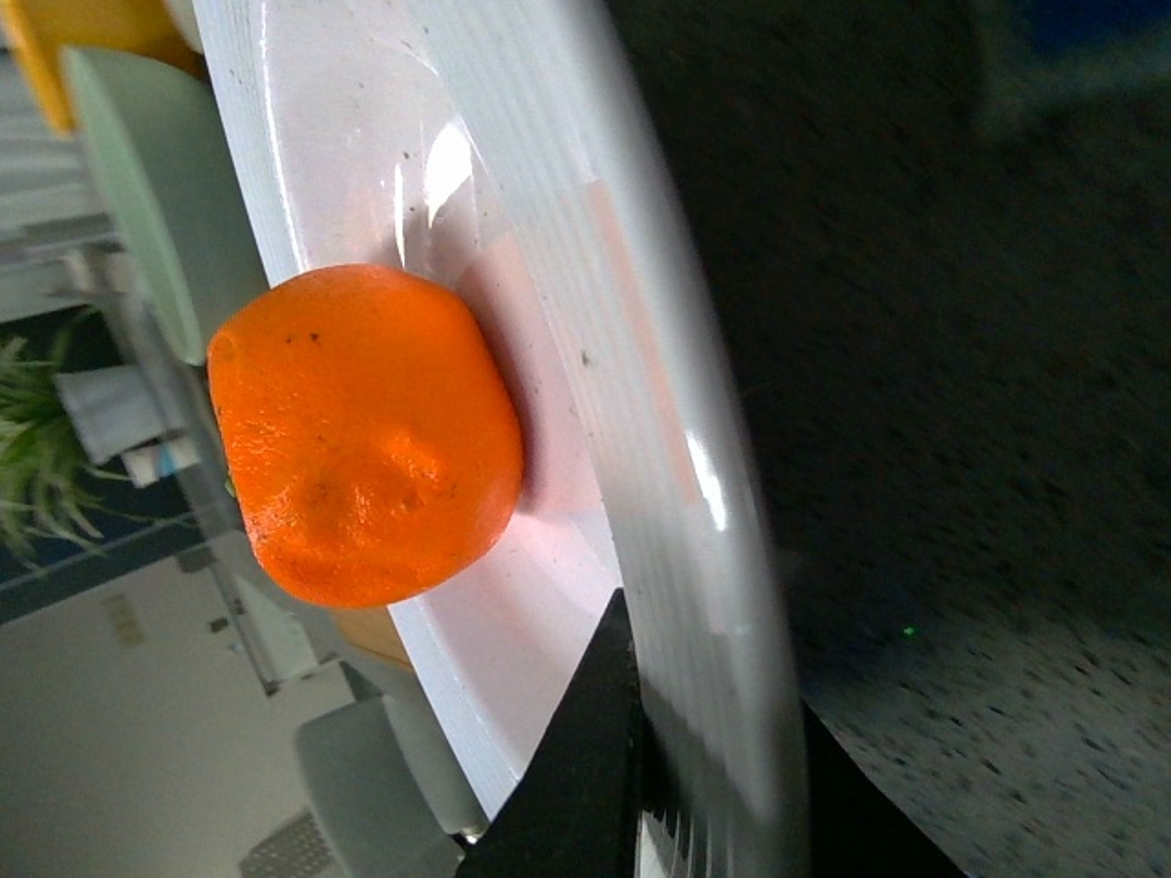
Input: How far are the plate at [535, 174] and the orange at [368, 416] from each other?
1) 0.18 m 2) 0.08 m
Output: 2) 0.08 m
Input: I'd like to know the width of the orange at [368, 416].
1) 0.05 m 2) 0.10 m
Output: 1) 0.05 m
